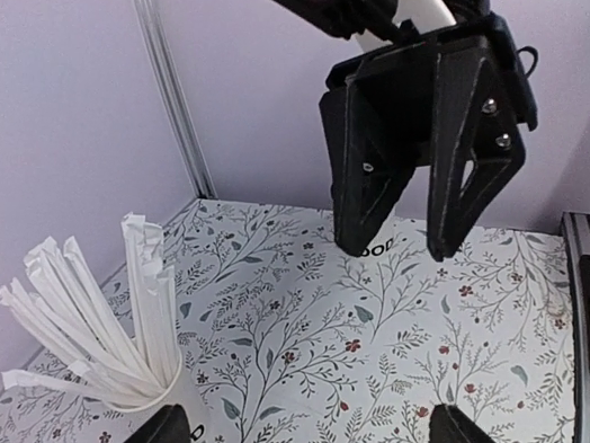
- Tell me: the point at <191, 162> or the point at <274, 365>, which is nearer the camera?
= point at <274, 365>
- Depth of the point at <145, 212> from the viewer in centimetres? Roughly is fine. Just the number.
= 73
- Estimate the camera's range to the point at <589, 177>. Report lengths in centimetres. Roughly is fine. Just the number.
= 48
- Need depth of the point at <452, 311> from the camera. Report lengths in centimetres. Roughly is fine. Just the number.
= 43
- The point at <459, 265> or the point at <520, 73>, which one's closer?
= point at <520, 73>
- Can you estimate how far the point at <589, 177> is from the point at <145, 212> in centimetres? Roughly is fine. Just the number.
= 80
